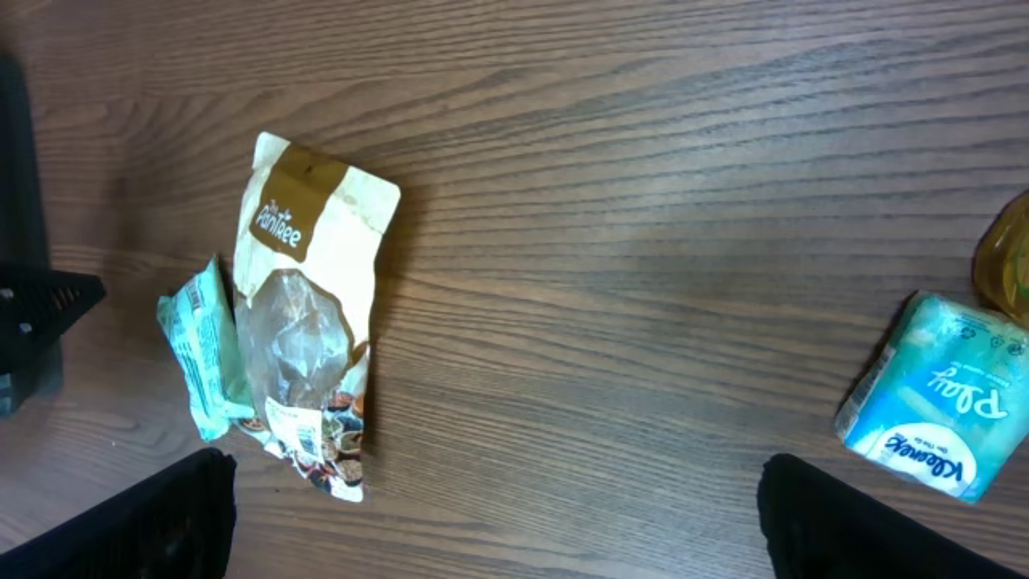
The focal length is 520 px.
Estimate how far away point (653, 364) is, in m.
0.283
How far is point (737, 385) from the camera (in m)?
0.267
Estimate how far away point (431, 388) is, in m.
0.344
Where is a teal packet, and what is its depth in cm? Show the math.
Location: (195, 319)
Edges: (186, 285), (225, 431)
Size in pixels = sqrt((225 - 186)**2 + (431 - 285)**2) = 151 px
Physical size ~ 11.5 cm
Depth = focal length * physical size / size in pixels = 520 * 11.5 / 151 = 39.6 cm
